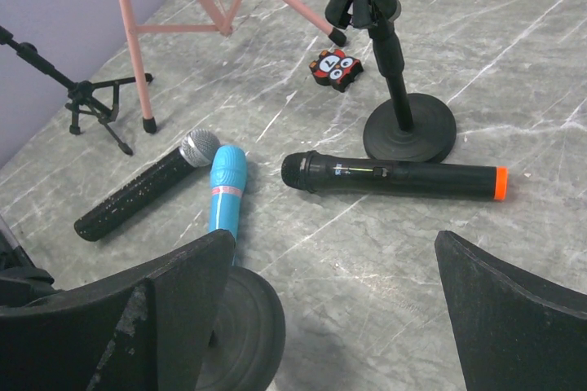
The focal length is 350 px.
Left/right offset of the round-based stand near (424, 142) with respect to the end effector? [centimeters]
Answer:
right by 9.3 cm
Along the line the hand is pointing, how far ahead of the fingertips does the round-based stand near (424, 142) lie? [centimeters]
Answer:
21.8 cm
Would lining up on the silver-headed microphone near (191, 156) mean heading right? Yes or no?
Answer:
no
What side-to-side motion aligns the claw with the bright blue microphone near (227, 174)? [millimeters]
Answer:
left by 140 mm
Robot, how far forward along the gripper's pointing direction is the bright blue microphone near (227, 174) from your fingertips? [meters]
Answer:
0.217 m
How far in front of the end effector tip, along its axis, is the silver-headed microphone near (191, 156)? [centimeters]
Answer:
26.1 cm
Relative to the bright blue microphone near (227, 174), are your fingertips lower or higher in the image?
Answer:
lower
